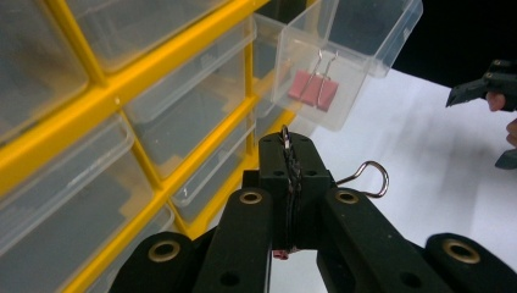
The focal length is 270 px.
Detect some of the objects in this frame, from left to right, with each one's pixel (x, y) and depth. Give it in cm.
1. clear plastic drawer: [39, 72]; 10.2 cm
2. clear plastic drawer: [56, 221]; 13.2 cm
3. clear plastic drawer: [118, 32]; 12.2 cm
4. yellow drawer cabinet: [121, 121]; 13.3 cm
5. clear plastic drawer: [164, 220]; 20.6 cm
6. clear plastic drawer: [177, 112]; 17.9 cm
7. clear plastic drawer: [195, 194]; 22.5 cm
8. clear plastic drawer: [327, 53]; 19.2 cm

